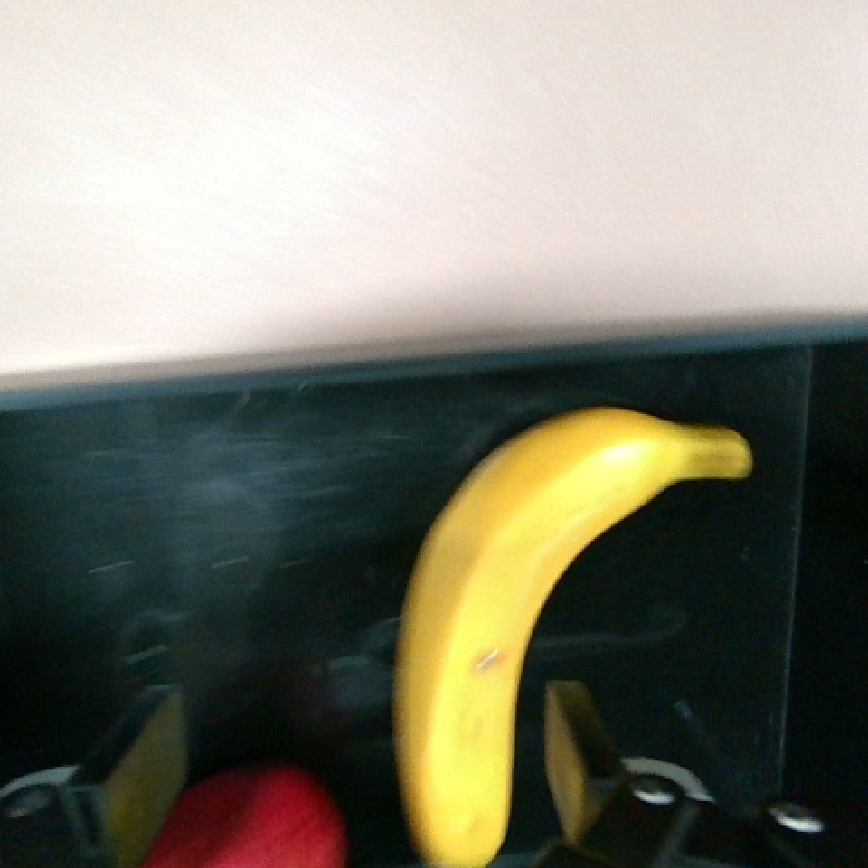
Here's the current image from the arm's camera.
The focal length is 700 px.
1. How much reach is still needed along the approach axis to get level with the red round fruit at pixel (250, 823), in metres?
0.058 metres
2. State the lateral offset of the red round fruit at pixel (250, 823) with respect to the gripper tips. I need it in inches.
left 1.7 inches
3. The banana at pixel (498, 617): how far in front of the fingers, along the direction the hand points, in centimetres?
5.2 centimetres
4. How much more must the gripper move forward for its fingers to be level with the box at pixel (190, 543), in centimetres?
7.9 centimetres
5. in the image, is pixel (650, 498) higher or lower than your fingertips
higher
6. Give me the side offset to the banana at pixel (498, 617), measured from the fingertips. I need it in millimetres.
right 37 millimetres
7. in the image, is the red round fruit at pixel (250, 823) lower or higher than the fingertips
lower
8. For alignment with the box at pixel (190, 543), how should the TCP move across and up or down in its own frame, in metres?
left 0.066 metres and up 0.020 metres
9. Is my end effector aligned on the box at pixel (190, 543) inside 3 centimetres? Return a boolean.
false
